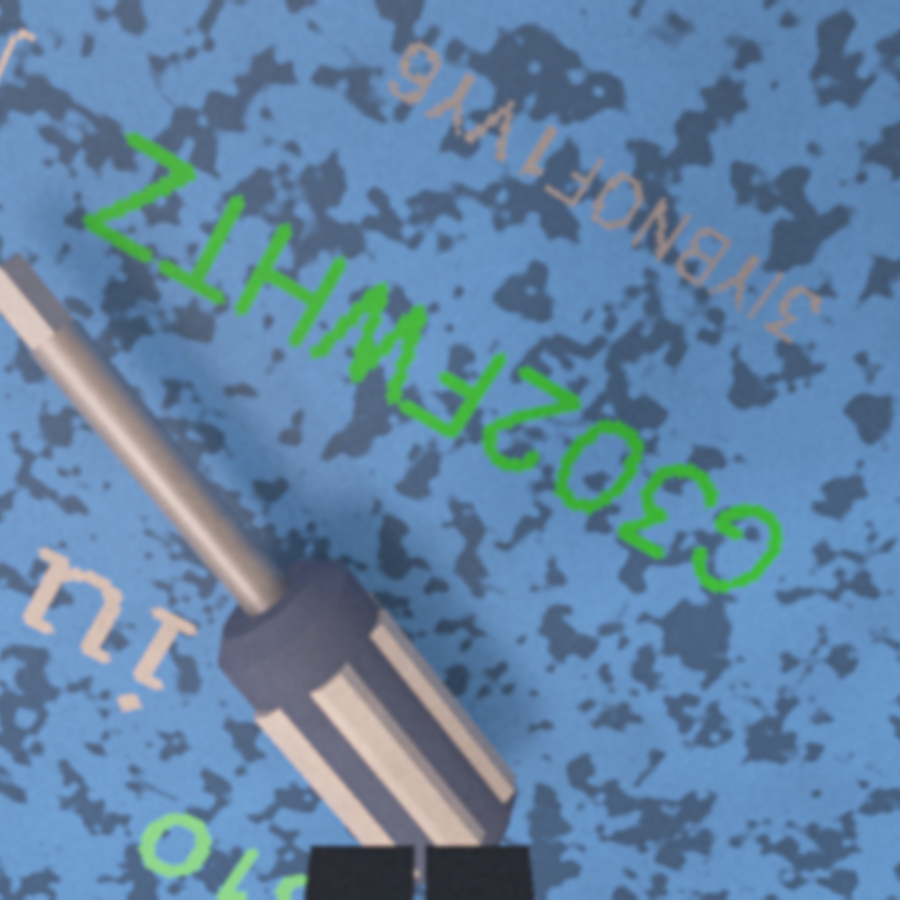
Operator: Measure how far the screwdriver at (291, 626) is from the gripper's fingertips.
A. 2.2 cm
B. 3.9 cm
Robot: B. 3.9 cm
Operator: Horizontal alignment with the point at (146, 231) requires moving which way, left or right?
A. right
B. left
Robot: B. left
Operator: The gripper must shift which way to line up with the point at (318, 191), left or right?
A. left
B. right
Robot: A. left
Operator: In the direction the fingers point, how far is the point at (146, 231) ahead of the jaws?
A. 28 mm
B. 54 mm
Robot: B. 54 mm
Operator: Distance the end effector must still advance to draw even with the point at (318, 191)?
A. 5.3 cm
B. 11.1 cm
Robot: A. 5.3 cm
